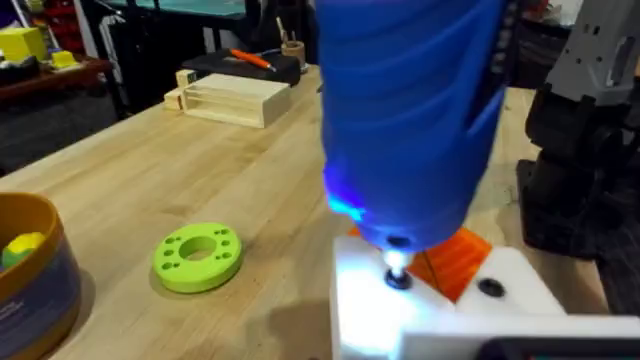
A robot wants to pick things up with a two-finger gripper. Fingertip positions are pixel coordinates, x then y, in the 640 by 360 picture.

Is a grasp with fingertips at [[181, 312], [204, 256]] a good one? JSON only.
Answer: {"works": true}

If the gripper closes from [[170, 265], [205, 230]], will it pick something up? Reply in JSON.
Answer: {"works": false, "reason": "finger_hits_object"}

